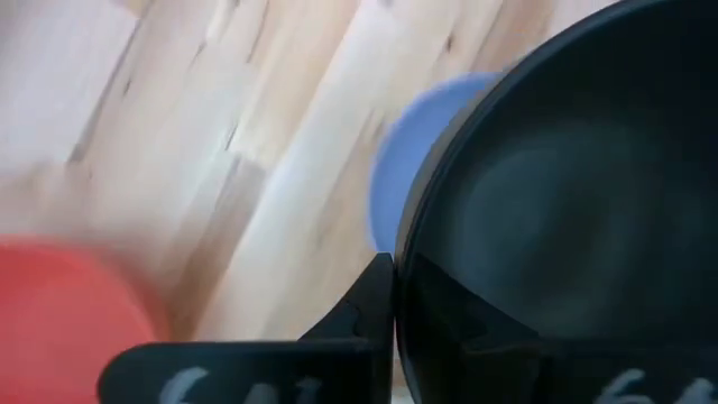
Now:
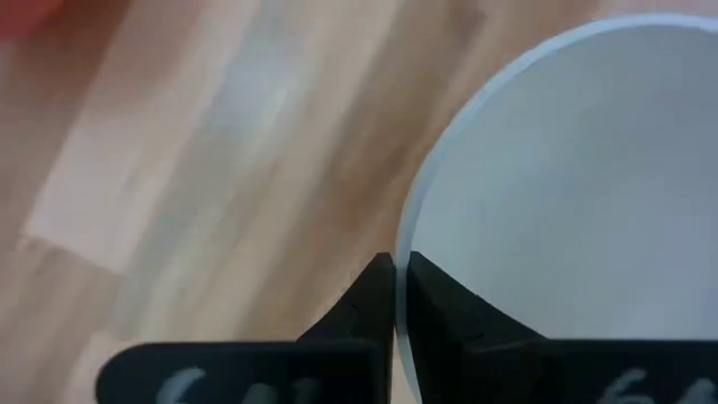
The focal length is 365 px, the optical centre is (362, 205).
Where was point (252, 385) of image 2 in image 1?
on the gripper
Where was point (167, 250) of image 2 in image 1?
out of view
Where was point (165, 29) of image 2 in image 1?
hidden
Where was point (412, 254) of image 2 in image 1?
on the gripper
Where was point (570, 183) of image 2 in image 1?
out of view
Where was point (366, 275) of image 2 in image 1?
on the gripper
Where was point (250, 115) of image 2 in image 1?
out of view
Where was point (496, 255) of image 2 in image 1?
out of view
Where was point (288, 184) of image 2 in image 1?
out of view
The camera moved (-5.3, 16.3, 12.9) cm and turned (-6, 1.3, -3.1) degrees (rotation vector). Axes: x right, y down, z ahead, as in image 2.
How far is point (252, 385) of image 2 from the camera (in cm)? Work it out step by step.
Match in image 1: it moves with the camera, so can't triangulate
Depth by eye ≈ 3.6 cm
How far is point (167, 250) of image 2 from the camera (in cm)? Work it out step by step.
Match in image 1: out of view, so can't triangulate
Depth by eye ≈ 16.7 cm
